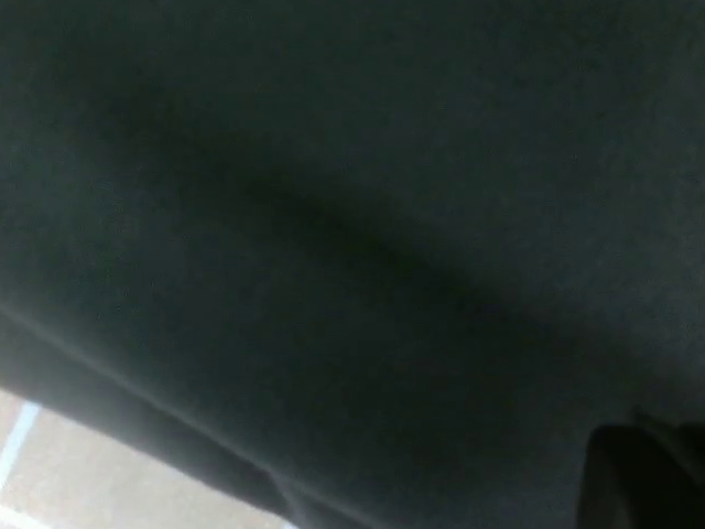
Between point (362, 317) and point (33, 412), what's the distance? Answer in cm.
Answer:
5.9
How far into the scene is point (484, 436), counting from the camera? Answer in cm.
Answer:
14.3
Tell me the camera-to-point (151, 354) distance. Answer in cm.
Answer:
14.2
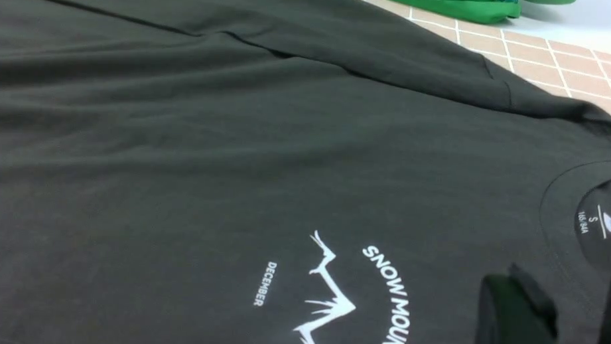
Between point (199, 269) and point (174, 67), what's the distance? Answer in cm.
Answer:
18.4
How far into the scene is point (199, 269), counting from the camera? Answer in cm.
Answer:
29.3
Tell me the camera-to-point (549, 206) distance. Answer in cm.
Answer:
36.5
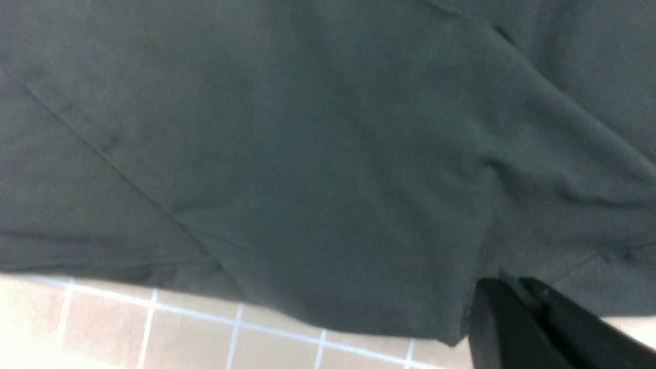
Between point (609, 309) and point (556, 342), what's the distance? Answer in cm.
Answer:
19.2
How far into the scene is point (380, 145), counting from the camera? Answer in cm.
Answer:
24.7
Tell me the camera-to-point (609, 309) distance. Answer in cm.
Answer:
24.4
